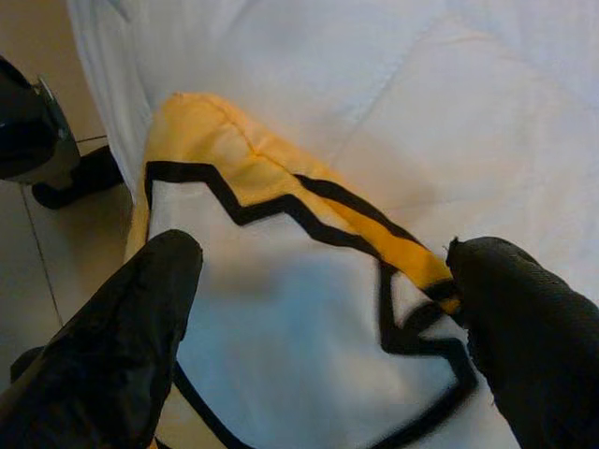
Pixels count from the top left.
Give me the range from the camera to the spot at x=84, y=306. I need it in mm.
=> 67 millimetres
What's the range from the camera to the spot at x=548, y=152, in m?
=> 0.116 metres
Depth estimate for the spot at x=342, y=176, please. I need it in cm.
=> 11.9 centimetres
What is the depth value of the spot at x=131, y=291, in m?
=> 0.069 metres
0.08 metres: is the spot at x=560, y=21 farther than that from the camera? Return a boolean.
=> true
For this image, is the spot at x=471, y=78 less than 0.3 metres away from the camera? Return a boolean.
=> true
